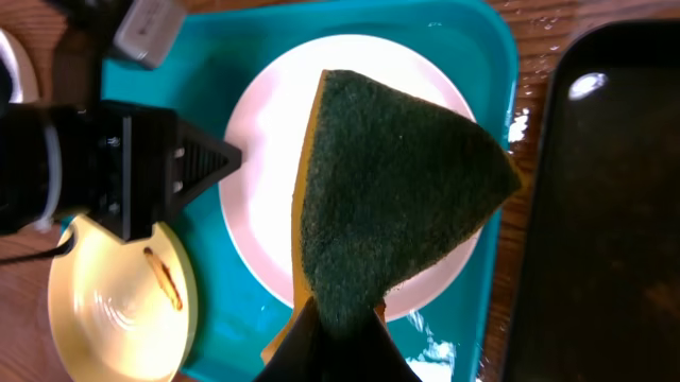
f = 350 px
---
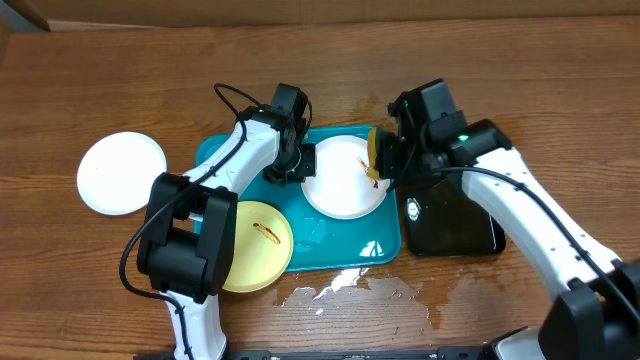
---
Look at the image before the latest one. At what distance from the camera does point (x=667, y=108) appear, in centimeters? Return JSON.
{"answer_cm": 16.9}
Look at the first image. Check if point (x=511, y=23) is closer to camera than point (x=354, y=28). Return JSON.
{"answer": true}
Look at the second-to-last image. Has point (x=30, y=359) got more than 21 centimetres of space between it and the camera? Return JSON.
{"answer": true}
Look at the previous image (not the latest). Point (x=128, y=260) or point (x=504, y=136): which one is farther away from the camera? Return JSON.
{"answer": "point (x=128, y=260)"}
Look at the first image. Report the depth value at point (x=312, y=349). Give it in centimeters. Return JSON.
{"answer_cm": 6.8}
